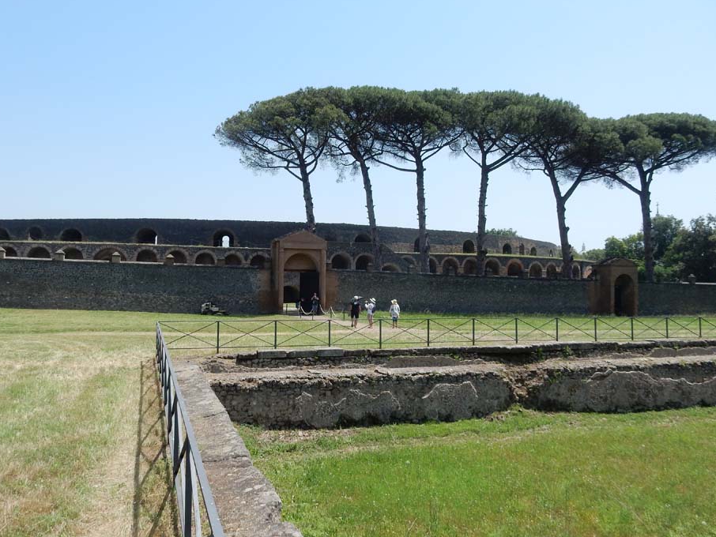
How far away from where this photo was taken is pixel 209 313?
21599 mm

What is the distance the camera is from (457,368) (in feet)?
35.7

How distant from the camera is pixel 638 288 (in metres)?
28.5

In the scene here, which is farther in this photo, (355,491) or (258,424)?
(258,424)

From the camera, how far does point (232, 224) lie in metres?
38.1

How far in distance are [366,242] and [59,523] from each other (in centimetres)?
3743

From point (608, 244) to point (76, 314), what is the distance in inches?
2198

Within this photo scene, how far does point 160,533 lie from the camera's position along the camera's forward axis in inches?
142

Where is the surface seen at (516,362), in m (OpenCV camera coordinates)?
(3.56, 2.10, 12.48)

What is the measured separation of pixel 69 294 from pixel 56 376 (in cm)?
1464

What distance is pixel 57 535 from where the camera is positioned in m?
3.47

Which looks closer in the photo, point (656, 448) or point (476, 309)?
point (656, 448)

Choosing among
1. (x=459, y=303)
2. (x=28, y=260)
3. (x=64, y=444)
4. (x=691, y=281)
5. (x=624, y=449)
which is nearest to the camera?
(x=64, y=444)

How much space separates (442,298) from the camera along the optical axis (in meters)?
26.0

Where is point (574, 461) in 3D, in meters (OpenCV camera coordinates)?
(3.03, 2.71, 7.81)

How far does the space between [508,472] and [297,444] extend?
321 cm

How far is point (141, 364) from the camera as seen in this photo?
32.9 ft

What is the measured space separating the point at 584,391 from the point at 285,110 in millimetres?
23269

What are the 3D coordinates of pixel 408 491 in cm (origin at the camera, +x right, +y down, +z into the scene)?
(58, 259, 645)

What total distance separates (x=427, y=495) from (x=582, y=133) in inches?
1099

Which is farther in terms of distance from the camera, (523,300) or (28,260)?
(523,300)

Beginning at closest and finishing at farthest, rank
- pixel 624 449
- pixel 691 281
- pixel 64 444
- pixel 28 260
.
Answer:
pixel 64 444
pixel 624 449
pixel 28 260
pixel 691 281

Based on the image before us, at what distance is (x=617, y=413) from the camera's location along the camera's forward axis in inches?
462
